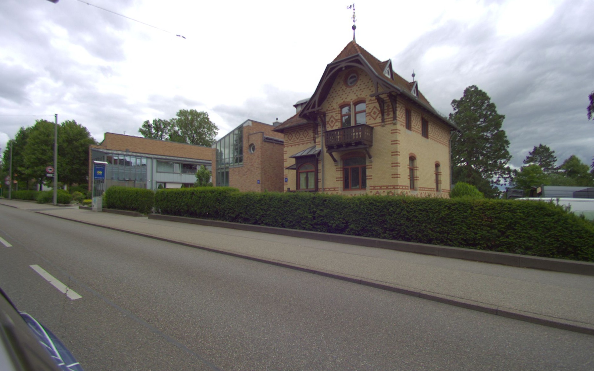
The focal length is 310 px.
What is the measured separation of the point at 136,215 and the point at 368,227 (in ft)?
50.8

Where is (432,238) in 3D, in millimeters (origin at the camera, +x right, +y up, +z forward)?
(3627, -1373, 8014)

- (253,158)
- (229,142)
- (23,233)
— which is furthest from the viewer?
(229,142)

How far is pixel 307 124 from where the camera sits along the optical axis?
2356 cm

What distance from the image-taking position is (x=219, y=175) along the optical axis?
31.7 m

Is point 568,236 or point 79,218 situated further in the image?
point 79,218

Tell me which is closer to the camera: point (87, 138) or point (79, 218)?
point (79, 218)

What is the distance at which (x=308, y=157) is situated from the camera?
70.6 ft

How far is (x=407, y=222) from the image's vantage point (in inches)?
324

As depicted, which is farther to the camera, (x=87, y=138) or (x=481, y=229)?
(x=87, y=138)

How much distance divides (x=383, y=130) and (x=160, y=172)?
35130 mm

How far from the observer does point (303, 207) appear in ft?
34.9

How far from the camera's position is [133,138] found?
46.0 meters

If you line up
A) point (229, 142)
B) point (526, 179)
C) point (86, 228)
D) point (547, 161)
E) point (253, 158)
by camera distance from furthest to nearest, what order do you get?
point (547, 161), point (526, 179), point (229, 142), point (253, 158), point (86, 228)

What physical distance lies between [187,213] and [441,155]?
19.0 meters

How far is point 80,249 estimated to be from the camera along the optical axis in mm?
7773

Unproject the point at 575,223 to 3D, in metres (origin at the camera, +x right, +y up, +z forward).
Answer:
(5.65, -0.76, 6.15)

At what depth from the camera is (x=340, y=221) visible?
9.61m

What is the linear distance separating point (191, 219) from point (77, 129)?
3979 centimetres

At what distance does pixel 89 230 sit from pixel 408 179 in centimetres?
1638

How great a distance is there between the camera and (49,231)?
38.6 ft

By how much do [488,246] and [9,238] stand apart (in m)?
13.6

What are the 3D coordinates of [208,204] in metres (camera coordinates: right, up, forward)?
(-3.89, -0.90, 14.23)
